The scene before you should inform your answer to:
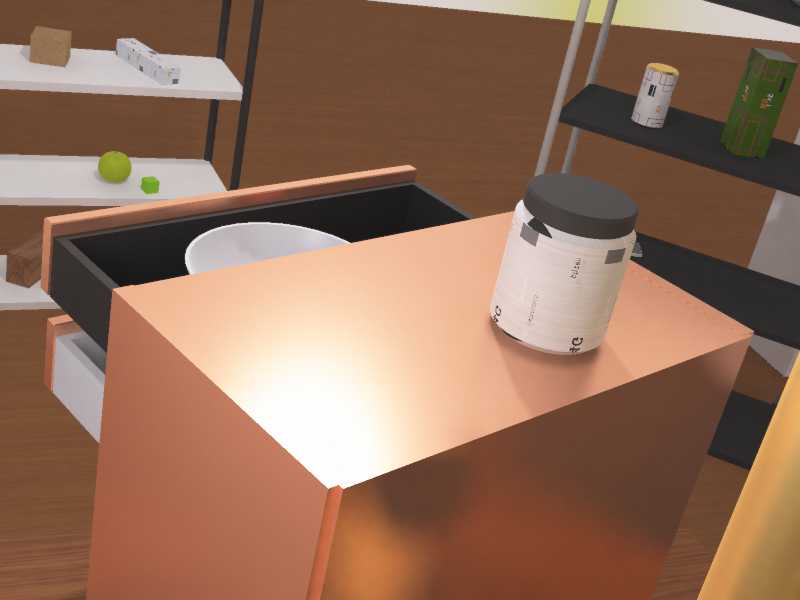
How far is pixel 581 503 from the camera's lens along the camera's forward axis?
2.708 ft

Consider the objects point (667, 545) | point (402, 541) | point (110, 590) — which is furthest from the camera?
point (667, 545)

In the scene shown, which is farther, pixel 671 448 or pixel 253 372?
pixel 671 448

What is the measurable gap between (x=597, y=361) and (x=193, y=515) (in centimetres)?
29.2

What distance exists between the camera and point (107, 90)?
2.322m

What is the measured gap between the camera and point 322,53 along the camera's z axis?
4.586 metres

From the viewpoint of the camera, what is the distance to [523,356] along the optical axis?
78.8 cm

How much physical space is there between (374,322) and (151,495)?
18.9 centimetres

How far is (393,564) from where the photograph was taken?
0.694 m

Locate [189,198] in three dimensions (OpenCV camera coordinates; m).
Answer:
(-0.173, -0.083, 0.950)

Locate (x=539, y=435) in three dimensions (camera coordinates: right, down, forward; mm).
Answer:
(89, 86, 737)

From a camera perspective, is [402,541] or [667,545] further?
[667,545]

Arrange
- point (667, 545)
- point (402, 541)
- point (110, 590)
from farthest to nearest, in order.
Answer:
point (667, 545)
point (110, 590)
point (402, 541)

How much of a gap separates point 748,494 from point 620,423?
14.8 cm

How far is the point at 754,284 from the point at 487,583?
6.323 feet

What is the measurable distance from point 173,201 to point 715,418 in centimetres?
46.8

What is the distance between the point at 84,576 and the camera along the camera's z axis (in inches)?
39.29

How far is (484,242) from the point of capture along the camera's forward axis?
0.942m

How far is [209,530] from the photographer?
2.373ft

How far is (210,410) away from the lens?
695mm

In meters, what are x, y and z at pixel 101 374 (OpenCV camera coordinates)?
(-0.224, 0.056, 0.866)

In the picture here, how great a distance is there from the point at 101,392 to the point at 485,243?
0.324 m

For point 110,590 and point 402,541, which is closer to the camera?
point 402,541
